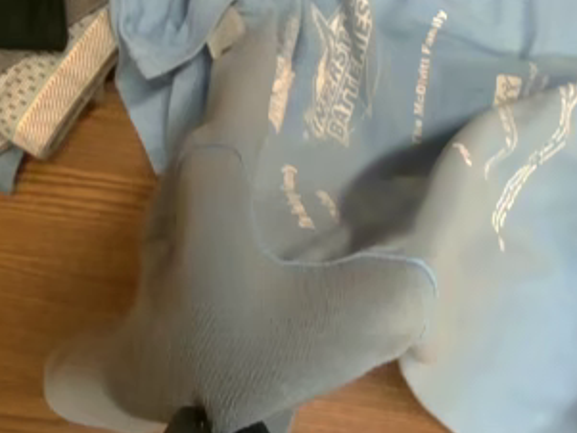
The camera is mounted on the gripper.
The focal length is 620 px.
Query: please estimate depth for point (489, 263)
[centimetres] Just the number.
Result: 41.2
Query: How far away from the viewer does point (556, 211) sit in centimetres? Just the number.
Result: 42.3
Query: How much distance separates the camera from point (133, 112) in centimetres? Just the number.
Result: 42.6
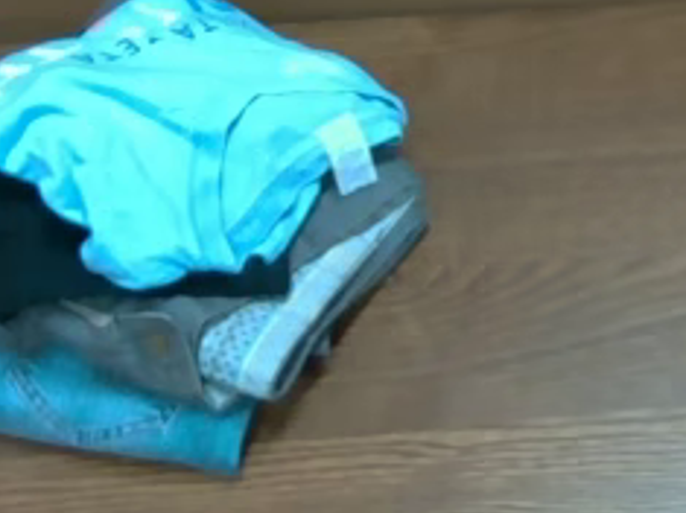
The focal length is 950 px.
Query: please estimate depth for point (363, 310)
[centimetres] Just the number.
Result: 66.3
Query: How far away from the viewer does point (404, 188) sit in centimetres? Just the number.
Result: 64.6
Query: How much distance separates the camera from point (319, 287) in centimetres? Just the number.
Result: 60.0
